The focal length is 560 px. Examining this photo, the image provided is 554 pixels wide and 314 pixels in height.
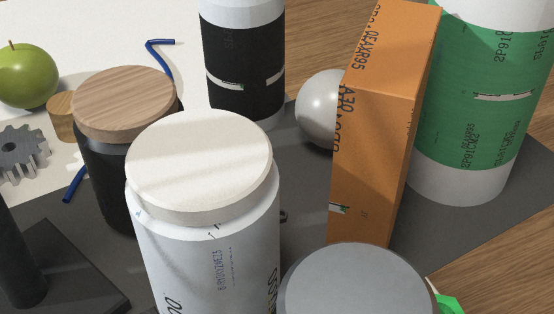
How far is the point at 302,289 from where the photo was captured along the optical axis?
0.850ft

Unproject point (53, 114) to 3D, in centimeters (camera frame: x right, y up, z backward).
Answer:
(-18.8, 3.5, -47.4)

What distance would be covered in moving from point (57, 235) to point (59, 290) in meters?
0.05

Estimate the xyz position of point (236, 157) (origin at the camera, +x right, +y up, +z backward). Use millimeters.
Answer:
(-21, 0, -292)

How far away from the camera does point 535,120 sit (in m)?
1.45

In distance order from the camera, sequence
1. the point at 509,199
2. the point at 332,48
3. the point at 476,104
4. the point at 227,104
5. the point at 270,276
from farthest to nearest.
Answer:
the point at 332,48 → the point at 227,104 → the point at 509,199 → the point at 476,104 → the point at 270,276

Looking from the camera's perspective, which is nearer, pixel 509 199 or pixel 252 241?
pixel 252 241

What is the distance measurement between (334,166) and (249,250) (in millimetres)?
68

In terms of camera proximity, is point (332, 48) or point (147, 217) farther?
point (332, 48)

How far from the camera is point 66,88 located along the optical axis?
0.55 meters

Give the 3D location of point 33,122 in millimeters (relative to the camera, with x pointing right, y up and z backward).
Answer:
(-222, 31, -515)

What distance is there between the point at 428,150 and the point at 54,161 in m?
0.31

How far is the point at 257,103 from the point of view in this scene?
476 mm

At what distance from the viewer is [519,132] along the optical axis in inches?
15.55

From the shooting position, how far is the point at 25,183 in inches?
18.11

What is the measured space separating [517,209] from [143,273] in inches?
11.21

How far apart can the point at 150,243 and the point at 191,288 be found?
0.119 ft

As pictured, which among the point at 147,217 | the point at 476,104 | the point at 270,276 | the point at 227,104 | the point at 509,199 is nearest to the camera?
the point at 147,217

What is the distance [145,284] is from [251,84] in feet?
0.58

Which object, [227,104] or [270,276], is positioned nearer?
[270,276]

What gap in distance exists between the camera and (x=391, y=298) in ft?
0.84

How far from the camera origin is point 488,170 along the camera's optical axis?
41.1cm

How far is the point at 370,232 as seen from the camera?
0.35 meters
